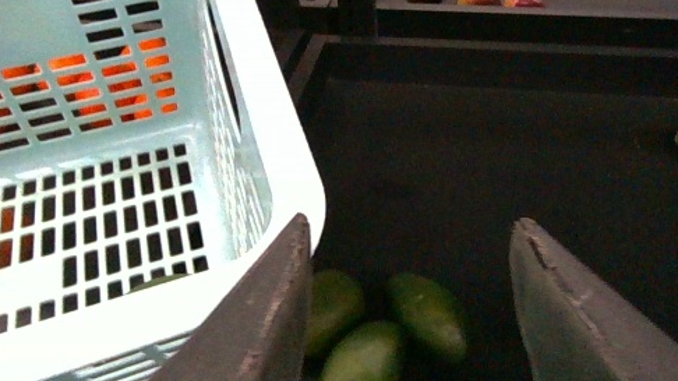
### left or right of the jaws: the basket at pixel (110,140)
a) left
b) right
a) left

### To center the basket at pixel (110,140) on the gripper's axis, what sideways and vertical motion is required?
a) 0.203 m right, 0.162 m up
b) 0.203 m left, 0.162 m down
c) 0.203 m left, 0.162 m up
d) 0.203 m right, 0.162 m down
b) 0.203 m left, 0.162 m down

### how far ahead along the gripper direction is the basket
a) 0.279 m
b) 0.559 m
a) 0.279 m

